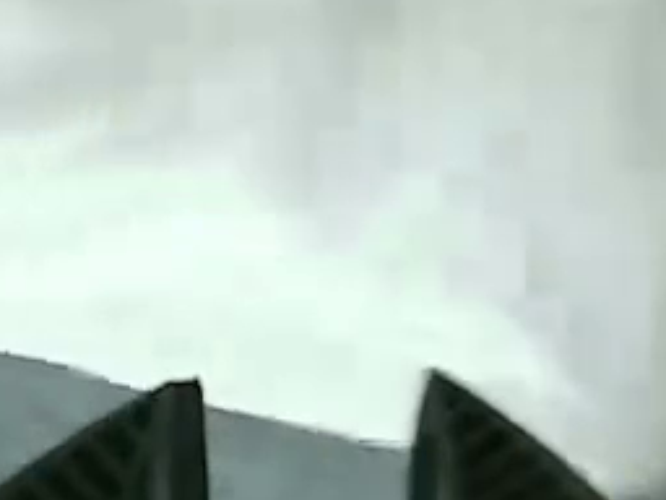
Q1. What's the range from the camera to the spot at [22, 342]?
A1. The camera is 209mm from the spot at [22, 342].

Q2. What's the distance from my viewpoint to the spot at [571, 342]?
A2. It's about 211mm away.

Q3. What's the depth to the spot at [355, 126]?
A3. Estimated at 194mm.

Q4. What's the depth of the spot at [133, 282] in this frame?
A4. About 205mm.

Q5. Depth of the spot at [310, 436] from the viewer?
A5. About 217mm.

Q6. What is the depth value of the spot at [139, 243]?
A6. Around 202mm.

Q7. Find the distance between the spot at [313, 496] and the camera.
A7. The spot at [313, 496] sits about 222mm away.

Q8. I'd like to know the distance between the spot at [139, 243] and the spot at [571, 342].
A8. About 78mm apart.

